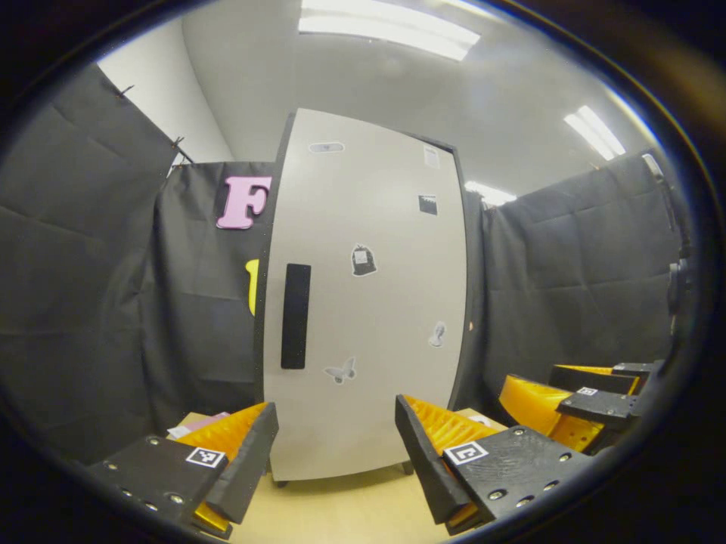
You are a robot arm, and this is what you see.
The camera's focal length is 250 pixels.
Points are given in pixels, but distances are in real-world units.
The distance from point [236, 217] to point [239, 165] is 30.8 cm.
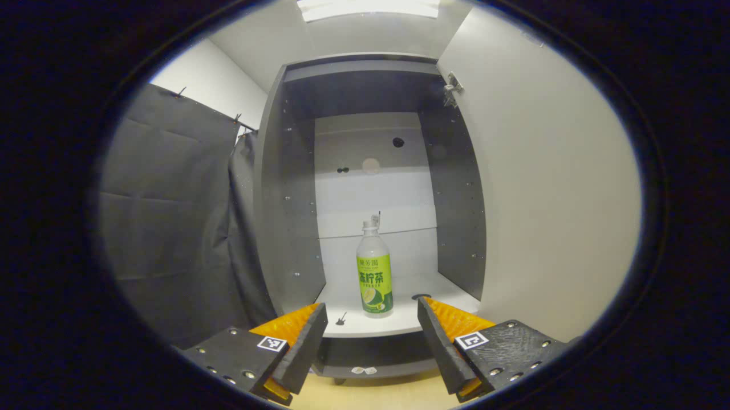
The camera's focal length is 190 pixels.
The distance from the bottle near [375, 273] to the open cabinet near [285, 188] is 27.4 cm.
